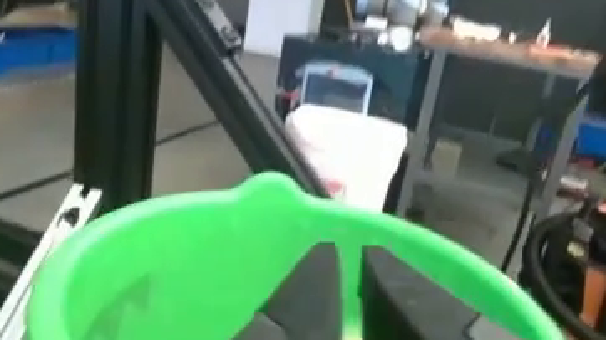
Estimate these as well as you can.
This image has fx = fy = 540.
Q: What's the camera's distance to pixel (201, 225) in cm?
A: It's 20.2 cm away.
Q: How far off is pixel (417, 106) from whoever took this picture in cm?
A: It's roughly 217.6 cm from the lens.
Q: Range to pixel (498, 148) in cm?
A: Roughly 284.5 cm from the viewpoint.
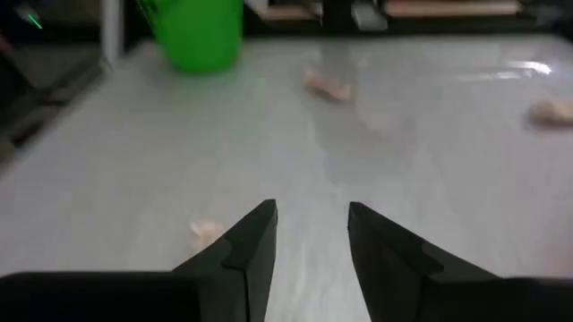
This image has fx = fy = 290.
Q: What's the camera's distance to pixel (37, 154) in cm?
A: It's 31.8 cm away.
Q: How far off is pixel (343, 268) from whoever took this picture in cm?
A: It's roughly 20.7 cm from the lens.
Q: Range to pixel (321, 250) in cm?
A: Roughly 21.8 cm from the viewpoint.
